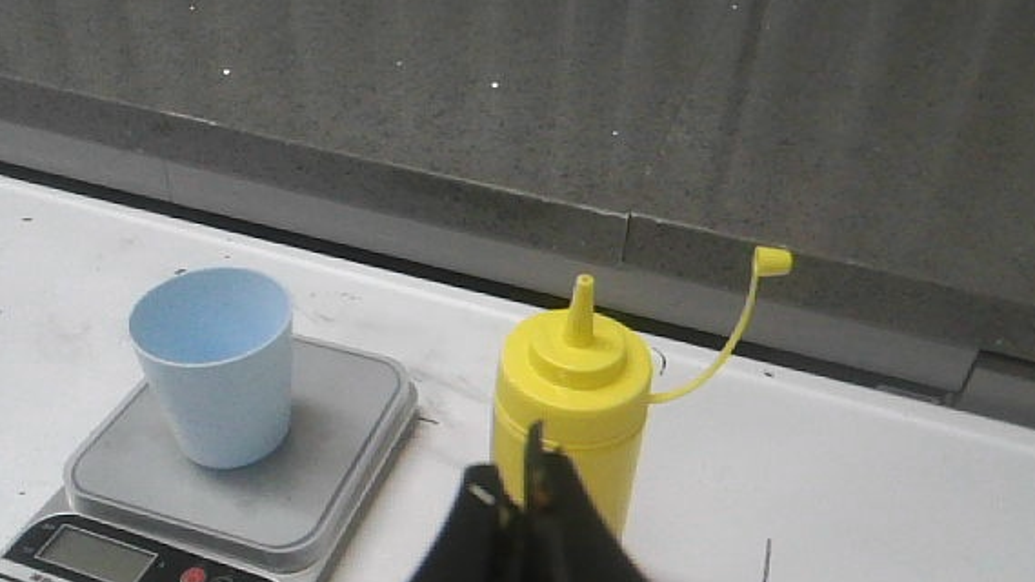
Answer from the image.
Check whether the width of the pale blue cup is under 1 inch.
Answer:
No.
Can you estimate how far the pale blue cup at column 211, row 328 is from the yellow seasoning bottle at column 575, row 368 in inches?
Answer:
approx 8.1 inches
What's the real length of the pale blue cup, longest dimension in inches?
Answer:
About 3.9 inches, I think.
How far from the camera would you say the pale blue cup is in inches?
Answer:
I'd estimate 17.8 inches.
